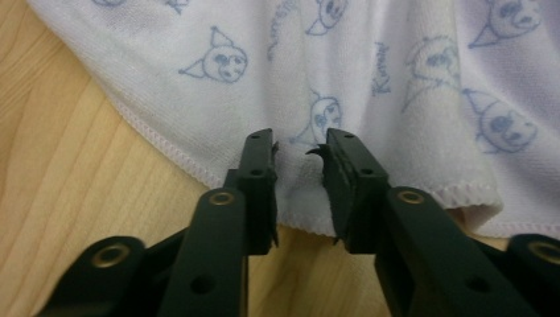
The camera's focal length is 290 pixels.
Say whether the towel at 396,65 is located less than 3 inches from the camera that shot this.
Nope
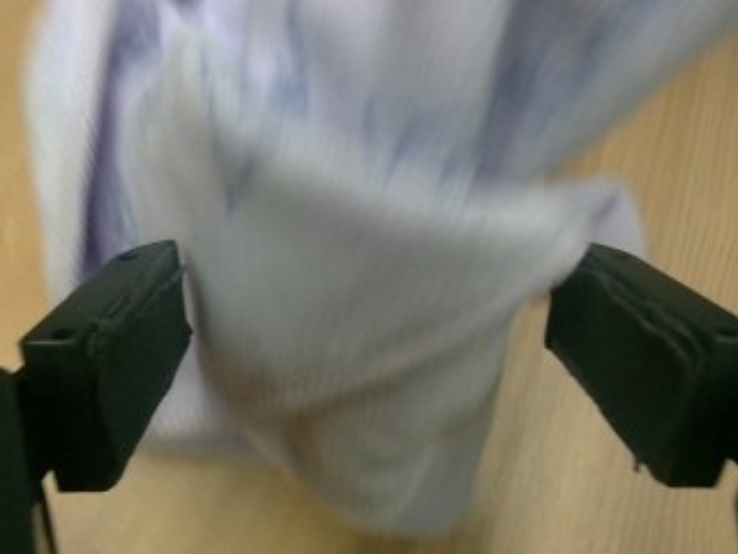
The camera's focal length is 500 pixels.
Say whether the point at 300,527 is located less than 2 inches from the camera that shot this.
Nope
